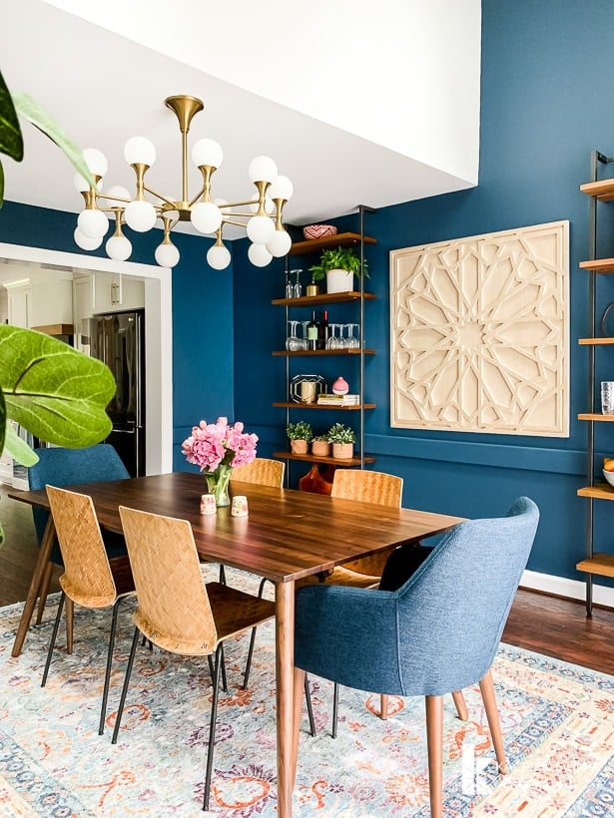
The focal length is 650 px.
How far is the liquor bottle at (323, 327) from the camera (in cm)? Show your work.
Endpoints: (324, 310), (324, 349)
Real size ≈ 28.5 cm
Size in pixels = 349 - 310 = 39 px
Distance from the camera = focal length × real size / size in pixels = 650 × 28.5 / 39 = 475.0 cm
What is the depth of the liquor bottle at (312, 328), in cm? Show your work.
Endpoints: (313, 310), (313, 350)
Real size ≈ 28.8 cm
Size in pixels = 350 - 310 = 40 px
Distance from the camera = focal length × real size / size in pixels = 650 × 28.8 / 40 = 468.0 cm
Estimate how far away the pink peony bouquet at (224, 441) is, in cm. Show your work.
Endpoints: (181, 445), (257, 445)
Real size ≈ 29.2 cm
Size in pixels = 257 - 181 = 76 px
Distance from the camera = focal length × real size / size in pixels = 650 × 29.2 / 76 = 249.7 cm
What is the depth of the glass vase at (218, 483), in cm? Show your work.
Endpoints: (221, 464), (218, 507)
Real size ≈ 17.0 cm
Size in pixels = √((221 - 218)² + (507 - 464)²) = 43 px
Distance from the camera = focal length × real size / size in pixels = 650 × 17.0 / 43 = 257.0 cm
